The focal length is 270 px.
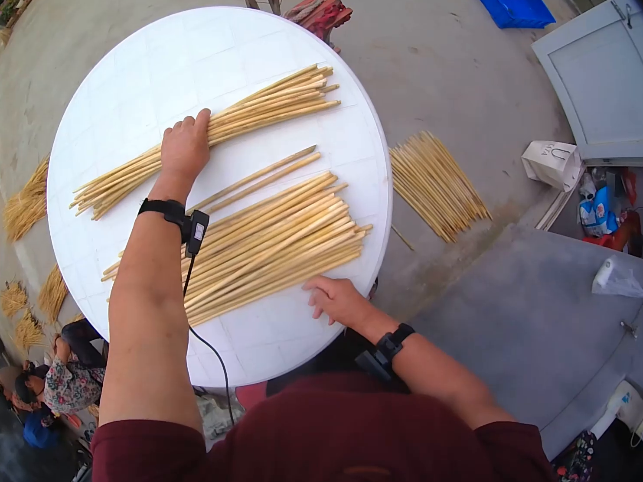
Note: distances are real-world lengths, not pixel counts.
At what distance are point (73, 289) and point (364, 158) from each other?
83.2 cm

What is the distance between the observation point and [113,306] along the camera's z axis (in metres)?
0.216

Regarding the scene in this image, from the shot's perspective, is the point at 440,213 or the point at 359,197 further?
the point at 440,213

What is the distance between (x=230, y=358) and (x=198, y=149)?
1.442 feet

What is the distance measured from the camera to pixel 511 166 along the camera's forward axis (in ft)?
3.912

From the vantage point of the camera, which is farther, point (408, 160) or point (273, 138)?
point (408, 160)

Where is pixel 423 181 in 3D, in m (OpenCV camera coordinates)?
(0.489, -0.277, 1.182)

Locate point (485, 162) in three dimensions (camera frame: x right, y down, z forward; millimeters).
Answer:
(901, -414, 1209)

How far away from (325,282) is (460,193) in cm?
103.9

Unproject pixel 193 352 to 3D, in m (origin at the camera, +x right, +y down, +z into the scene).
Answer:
(-0.295, 0.265, 0.533)

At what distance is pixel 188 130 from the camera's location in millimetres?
367

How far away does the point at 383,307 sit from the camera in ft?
4.519

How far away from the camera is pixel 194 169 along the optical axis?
1.232 feet

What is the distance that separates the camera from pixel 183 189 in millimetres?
355

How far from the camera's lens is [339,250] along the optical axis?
453 millimetres

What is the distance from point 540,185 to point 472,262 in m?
0.689

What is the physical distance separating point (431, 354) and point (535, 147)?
1.424 m

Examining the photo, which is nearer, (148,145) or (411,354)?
(411,354)

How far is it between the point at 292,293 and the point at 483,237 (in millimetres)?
1243

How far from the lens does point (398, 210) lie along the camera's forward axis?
126.2 centimetres

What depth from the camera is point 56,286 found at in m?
1.189

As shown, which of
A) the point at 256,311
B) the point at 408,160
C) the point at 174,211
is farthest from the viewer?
the point at 408,160

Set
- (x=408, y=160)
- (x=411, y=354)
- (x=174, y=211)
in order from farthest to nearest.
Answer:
(x=408, y=160) → (x=411, y=354) → (x=174, y=211)
